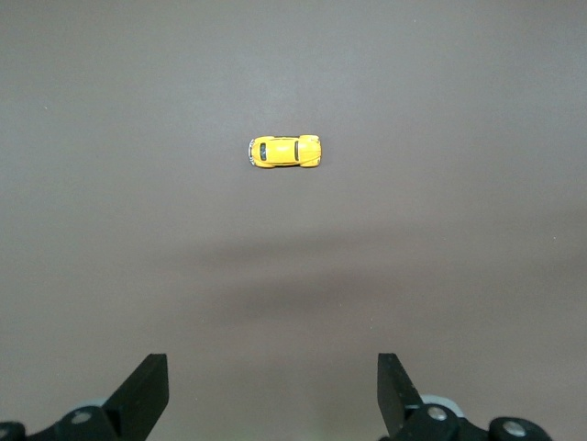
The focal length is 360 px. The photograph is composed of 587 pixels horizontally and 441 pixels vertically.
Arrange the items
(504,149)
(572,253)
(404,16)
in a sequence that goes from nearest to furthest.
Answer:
(404,16) → (504,149) → (572,253)

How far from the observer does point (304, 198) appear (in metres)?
0.572

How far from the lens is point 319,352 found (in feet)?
2.041

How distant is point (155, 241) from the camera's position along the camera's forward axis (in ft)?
1.891

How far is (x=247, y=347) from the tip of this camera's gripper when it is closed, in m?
0.483

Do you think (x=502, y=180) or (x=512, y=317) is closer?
(x=502, y=180)

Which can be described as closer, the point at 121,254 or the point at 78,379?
the point at 121,254

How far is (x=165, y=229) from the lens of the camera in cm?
57.3

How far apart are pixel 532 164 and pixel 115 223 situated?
0.681 m

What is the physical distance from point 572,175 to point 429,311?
1.060 feet

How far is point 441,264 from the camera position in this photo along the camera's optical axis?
599 mm

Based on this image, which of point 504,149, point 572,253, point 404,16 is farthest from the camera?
point 572,253

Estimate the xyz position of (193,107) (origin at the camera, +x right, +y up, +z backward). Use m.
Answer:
(-0.156, 0.179, -0.539)

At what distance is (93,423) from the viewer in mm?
101

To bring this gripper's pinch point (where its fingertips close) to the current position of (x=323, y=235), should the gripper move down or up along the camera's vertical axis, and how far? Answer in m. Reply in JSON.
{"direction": "up", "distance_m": 0.044}

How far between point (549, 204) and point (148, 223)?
66.1cm

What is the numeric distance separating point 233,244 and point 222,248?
0.063ft

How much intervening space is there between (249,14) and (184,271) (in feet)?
1.339

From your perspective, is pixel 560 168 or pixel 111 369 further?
pixel 111 369

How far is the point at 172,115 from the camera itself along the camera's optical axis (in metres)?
0.541

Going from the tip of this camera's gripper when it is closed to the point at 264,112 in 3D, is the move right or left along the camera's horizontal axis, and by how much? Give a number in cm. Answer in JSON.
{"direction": "left", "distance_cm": 3.8}

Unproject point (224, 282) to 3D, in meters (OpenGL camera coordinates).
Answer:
(-0.120, -0.097, -0.593)

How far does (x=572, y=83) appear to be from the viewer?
54.9 centimetres

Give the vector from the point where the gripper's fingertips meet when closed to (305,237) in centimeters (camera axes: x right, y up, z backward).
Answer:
(2.6, 4.1, -41.9)

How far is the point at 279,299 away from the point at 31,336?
1.400 ft

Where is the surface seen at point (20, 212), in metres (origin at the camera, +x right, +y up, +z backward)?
(-0.439, 0.019, -0.560)

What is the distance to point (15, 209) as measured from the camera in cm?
55.9
